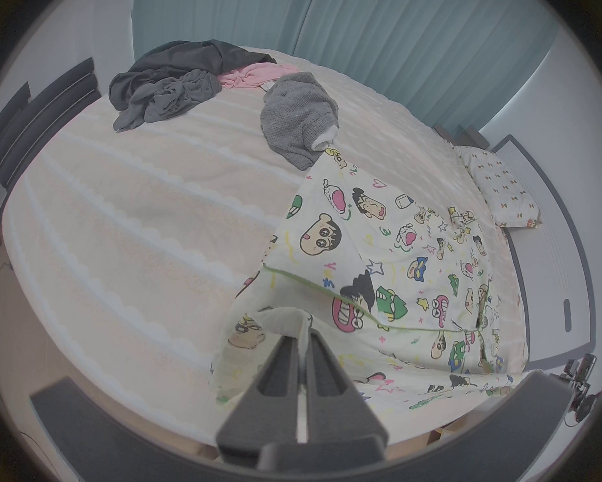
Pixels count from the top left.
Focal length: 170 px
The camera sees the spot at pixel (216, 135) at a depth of 22.9 cm.
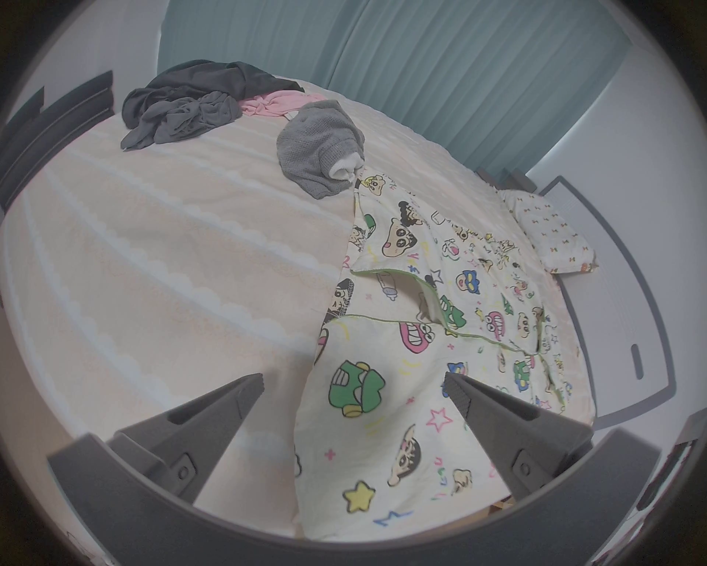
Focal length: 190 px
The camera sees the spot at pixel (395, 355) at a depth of 15.4 cm.
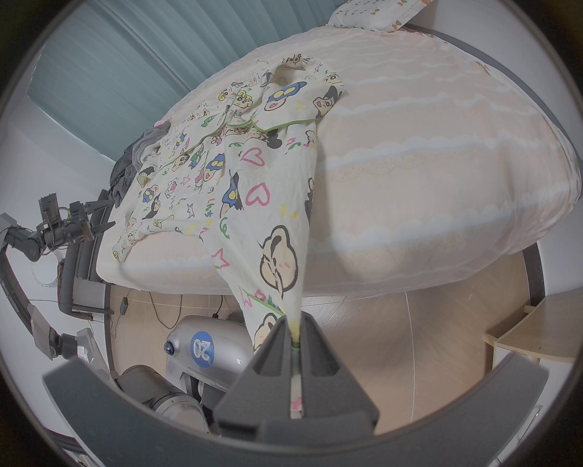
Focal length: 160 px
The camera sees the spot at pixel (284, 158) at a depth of 11.8 cm.
